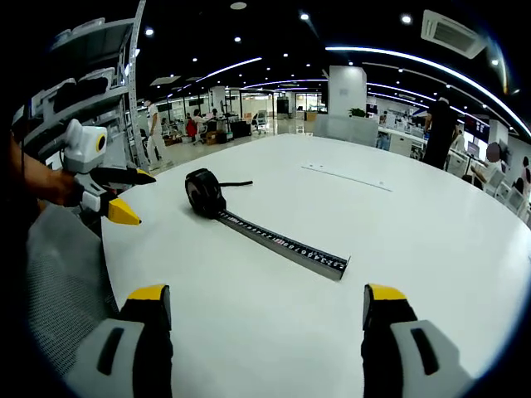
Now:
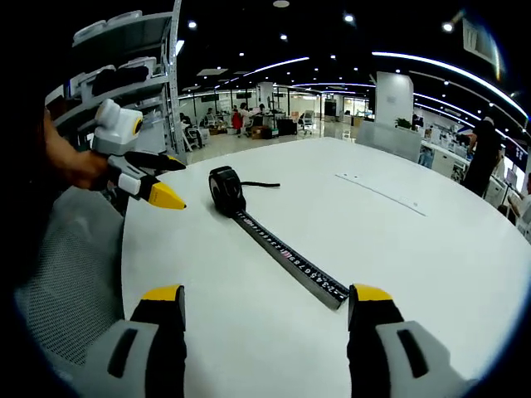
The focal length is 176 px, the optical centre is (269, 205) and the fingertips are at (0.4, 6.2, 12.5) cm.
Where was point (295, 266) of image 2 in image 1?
[291, 250]
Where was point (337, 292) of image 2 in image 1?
[336, 264]
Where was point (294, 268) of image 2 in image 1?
[290, 252]
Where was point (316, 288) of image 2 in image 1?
[314, 265]
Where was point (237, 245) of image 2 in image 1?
[224, 242]
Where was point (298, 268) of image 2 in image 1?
[293, 251]
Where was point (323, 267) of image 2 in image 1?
[317, 247]
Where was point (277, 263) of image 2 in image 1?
[271, 251]
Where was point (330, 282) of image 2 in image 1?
[327, 257]
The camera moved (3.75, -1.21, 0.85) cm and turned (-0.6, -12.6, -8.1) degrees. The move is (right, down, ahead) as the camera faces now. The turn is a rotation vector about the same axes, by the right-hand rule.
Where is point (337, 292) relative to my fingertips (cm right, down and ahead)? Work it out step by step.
Same point in image 1: (336, 264)
Lens distortion: too large to triangulate
Estimated depth ~ 17.4 cm
Right of the camera ~ 7.9 cm
Down from the camera ~ 10.1 cm
From the fingertips = (right, down, depth) - fingertips = (7.9, 10.1, 17.4) - (0.4, 6.2, 12.5) = (7.5, 3.9, 4.9) cm
Between the fingers? no
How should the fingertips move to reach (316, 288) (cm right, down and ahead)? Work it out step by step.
Same point in image 1: (314, 265)
Lens distortion: small
With the camera's turn undone = (314, 265) rotated by (0.6, 12.6, 8.1) degrees = (348, 277)
Disparity in x = 348 - 316 = 32 px
Pixels from centre = 348 - 269 = 79 px
Depth = (focal length * move right - pixels from centre * move ahead) / disparity = (176 * 3.75 - 79 * 0.85) / 32 = (660 - 67.15) / 32 = 592.85 / 32 = 18.5 cm
Right of the camera ~ 5.5 cm
Down from the camera ~ 9.8 cm
From the fingertips = (right, down, depth) - fingertips = (5.5, 9.8, 18.5) - (0.4, 6.2, 12.5) = (5.1, 3.6, 6.0) cm
Between the fingers? no
